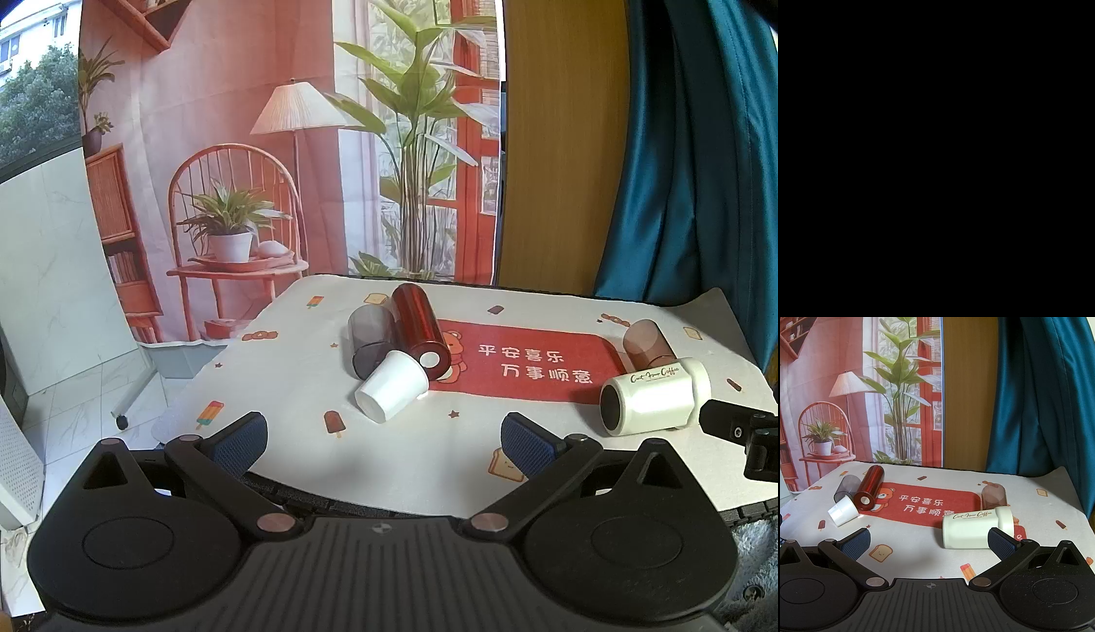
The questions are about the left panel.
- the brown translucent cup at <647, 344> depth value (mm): 427
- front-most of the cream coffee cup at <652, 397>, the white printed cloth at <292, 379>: cream coffee cup
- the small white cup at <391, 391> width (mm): 55
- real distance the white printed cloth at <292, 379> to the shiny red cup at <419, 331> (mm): 182
